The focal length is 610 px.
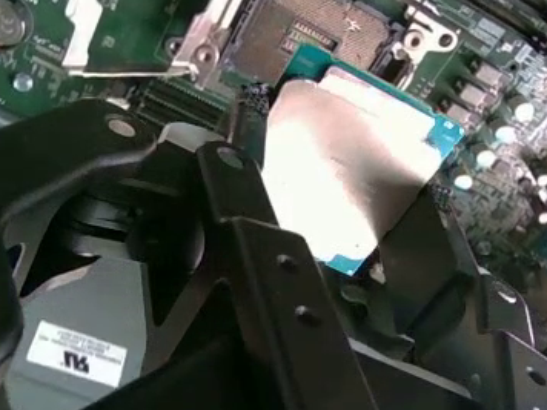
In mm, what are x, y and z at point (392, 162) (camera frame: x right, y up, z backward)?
(29, 10, -147)

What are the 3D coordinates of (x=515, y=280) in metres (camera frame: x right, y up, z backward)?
(0.123, -0.038, -0.304)

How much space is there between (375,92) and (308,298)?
2.84 inches

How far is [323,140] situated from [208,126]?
134 millimetres

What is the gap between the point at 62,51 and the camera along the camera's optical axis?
255 millimetres

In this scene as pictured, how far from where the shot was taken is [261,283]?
0.081 meters

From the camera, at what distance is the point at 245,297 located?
0.266ft

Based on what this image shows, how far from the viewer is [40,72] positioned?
0.261 metres

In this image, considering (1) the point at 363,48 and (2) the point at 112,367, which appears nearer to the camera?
(2) the point at 112,367

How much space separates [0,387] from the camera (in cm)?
6.7

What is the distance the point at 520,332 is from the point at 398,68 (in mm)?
162

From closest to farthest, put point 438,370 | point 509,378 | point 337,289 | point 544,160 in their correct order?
1. point 509,378
2. point 438,370
3. point 544,160
4. point 337,289

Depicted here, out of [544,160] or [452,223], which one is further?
[544,160]

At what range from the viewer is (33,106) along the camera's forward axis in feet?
0.890

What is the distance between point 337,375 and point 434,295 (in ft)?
0.207

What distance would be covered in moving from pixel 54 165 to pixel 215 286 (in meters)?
0.029

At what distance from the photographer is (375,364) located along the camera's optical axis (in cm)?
8.8

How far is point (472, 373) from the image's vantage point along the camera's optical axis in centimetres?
10.0

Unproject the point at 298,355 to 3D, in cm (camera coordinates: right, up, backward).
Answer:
(0.3, -1.8, -7.2)

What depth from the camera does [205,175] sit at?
0.105 metres

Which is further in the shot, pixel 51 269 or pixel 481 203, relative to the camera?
pixel 481 203

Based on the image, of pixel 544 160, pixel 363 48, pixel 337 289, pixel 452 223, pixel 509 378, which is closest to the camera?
pixel 509 378

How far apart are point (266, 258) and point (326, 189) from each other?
67mm
